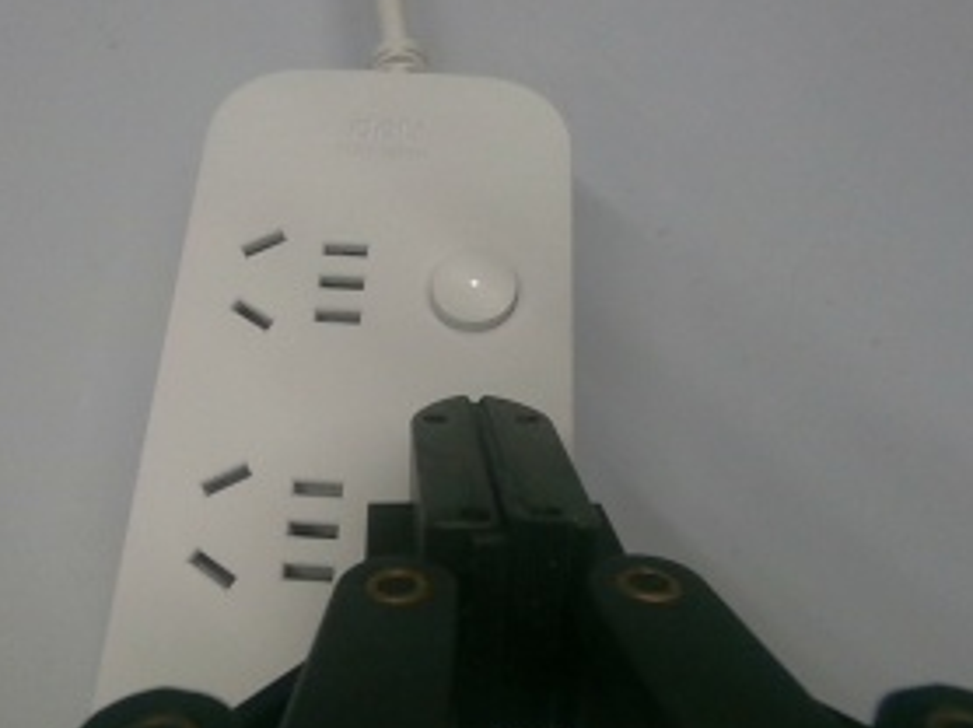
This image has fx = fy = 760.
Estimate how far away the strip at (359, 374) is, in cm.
11.8
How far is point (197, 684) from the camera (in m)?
0.10
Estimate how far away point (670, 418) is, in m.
0.15
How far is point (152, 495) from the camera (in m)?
0.11
